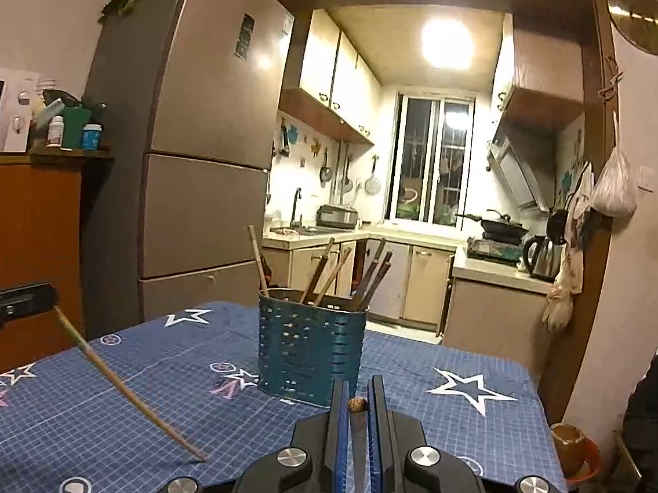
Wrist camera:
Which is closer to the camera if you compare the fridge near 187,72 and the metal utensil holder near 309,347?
the metal utensil holder
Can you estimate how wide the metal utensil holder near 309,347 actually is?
~140 mm
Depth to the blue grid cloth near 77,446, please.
~280 mm
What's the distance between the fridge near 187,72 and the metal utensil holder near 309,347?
~882 mm
